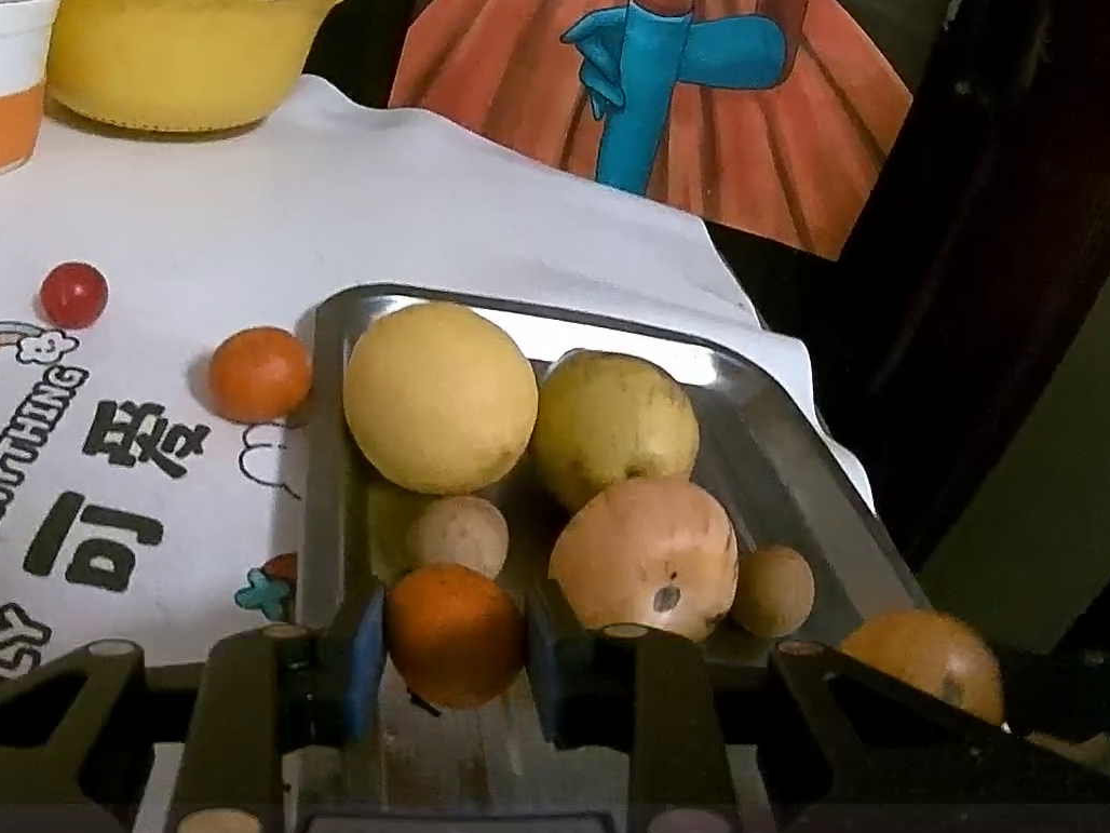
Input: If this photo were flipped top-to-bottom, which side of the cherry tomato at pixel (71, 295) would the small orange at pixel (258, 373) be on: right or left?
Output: Right.
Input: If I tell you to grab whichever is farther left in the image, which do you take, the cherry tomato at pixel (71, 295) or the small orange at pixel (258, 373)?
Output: The cherry tomato.
